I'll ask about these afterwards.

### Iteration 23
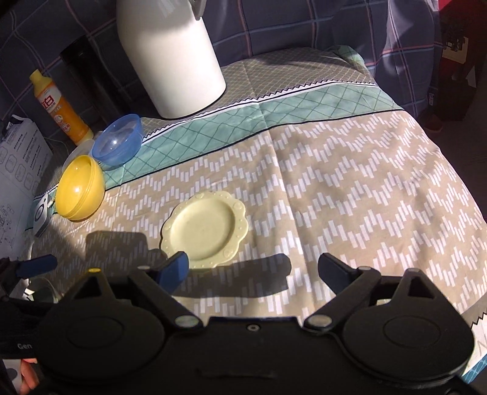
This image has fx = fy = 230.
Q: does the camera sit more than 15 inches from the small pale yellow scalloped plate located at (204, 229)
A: No

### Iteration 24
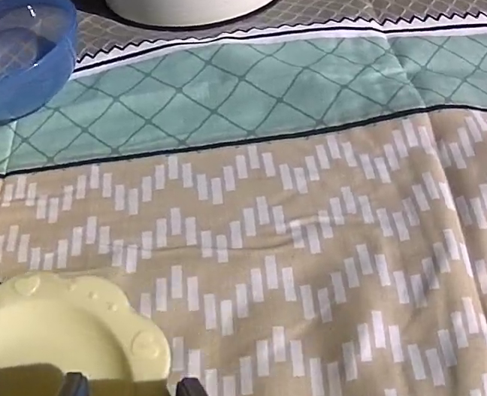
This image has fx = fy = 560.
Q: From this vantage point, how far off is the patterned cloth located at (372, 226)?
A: 10.1 inches
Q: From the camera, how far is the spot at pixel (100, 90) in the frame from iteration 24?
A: 13.0 inches
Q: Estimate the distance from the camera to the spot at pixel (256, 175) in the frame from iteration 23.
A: 10.1 inches
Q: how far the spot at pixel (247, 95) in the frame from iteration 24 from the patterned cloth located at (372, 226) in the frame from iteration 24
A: 4.3 inches
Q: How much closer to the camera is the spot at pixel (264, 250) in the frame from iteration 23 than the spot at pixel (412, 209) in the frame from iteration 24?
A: 2.3 inches
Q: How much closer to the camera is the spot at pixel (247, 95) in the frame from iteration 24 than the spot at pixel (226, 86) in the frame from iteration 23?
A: 3.2 inches
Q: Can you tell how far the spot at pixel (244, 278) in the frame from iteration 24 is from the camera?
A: 9.6 inches
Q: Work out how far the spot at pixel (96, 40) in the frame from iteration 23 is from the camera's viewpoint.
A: 11.8 inches
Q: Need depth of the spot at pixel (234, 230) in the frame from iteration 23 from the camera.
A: 8.6 inches
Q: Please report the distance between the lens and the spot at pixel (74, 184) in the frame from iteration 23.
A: 11.3 inches
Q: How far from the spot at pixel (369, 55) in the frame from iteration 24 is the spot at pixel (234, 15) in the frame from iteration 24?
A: 3.9 inches
